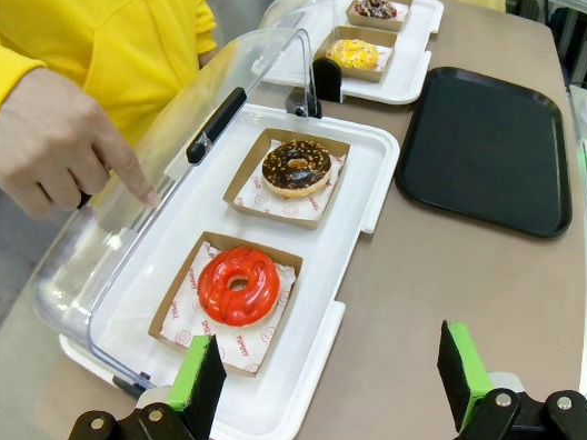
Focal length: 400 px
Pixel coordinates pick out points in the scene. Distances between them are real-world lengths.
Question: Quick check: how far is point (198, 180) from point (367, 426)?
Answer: 400 mm

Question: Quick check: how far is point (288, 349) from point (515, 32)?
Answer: 887 mm

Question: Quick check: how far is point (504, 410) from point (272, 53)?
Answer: 427 mm

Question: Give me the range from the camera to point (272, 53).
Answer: 430 mm

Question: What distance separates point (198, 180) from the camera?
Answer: 573 mm

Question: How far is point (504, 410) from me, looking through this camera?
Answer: 83 mm

